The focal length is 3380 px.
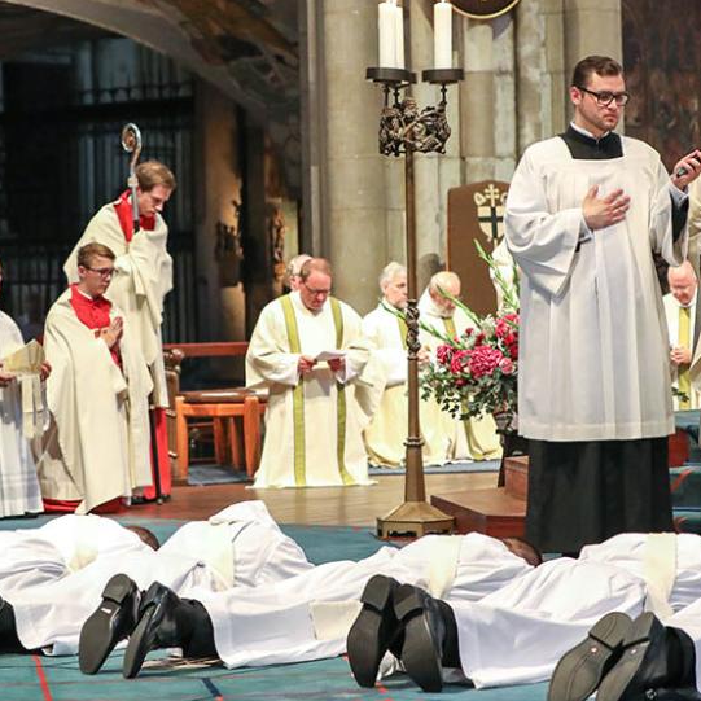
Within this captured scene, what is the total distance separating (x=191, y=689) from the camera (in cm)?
852

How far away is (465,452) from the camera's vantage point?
22024 mm

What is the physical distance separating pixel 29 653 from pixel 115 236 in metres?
9.14

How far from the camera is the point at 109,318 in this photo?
1805cm

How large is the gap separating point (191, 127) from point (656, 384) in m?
22.2

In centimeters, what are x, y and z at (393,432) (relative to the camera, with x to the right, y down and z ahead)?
(28, 53, 2209)

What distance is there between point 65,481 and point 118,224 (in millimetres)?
1639

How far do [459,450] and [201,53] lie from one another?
8143 mm

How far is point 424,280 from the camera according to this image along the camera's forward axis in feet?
76.4

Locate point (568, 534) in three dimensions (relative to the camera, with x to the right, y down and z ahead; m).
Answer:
(0.76, 0.64, 11.79)

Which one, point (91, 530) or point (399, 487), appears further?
point (399, 487)

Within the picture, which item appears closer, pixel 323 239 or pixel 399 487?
pixel 399 487

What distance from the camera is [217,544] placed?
994cm

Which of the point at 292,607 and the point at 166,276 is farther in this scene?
the point at 166,276

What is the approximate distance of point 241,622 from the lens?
9276 millimetres

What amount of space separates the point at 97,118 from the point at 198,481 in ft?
48.7

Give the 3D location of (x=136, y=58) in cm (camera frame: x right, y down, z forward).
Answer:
(-221, -302, 3509)

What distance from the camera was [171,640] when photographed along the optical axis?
885 centimetres

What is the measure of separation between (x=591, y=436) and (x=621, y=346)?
0.35 metres

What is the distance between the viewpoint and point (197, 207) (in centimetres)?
3364

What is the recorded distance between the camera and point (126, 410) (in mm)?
18083

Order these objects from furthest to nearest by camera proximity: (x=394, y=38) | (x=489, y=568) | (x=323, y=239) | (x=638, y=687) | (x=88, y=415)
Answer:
1. (x=323, y=239)
2. (x=88, y=415)
3. (x=394, y=38)
4. (x=489, y=568)
5. (x=638, y=687)

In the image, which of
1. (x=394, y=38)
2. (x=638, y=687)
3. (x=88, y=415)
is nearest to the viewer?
(x=638, y=687)
